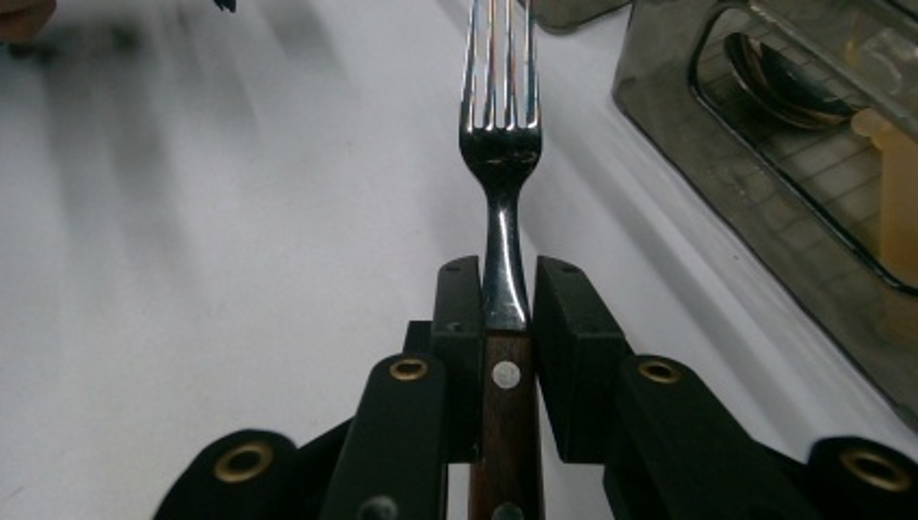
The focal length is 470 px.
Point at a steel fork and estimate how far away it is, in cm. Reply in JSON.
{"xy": [499, 137], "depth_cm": 11.8}
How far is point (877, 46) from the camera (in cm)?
9.0
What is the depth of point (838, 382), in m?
0.129
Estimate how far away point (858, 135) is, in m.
0.160
